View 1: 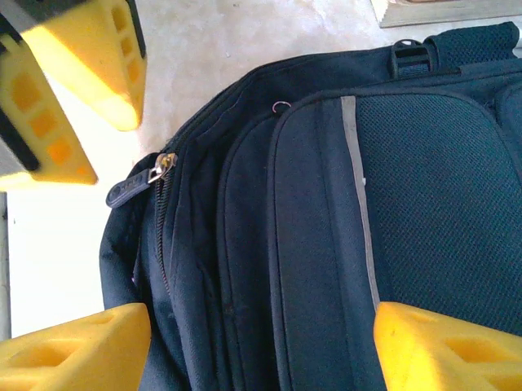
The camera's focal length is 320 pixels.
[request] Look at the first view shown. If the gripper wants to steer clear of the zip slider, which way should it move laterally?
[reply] right
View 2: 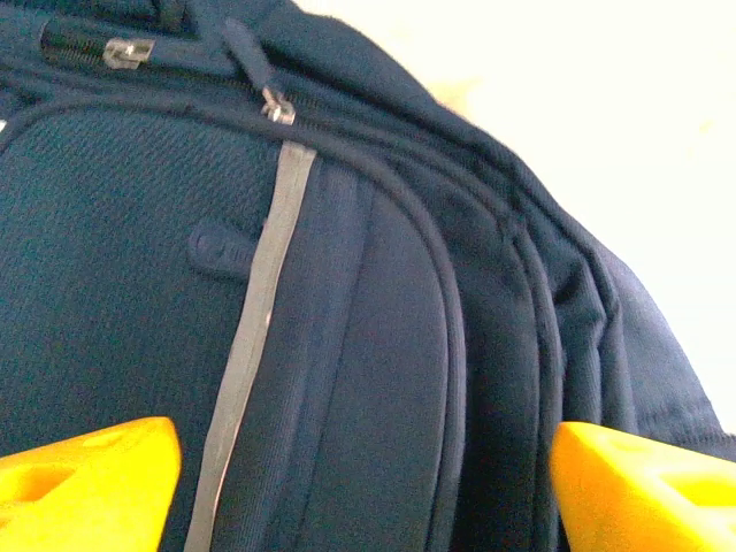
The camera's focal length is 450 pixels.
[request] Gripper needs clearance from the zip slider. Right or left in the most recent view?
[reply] right
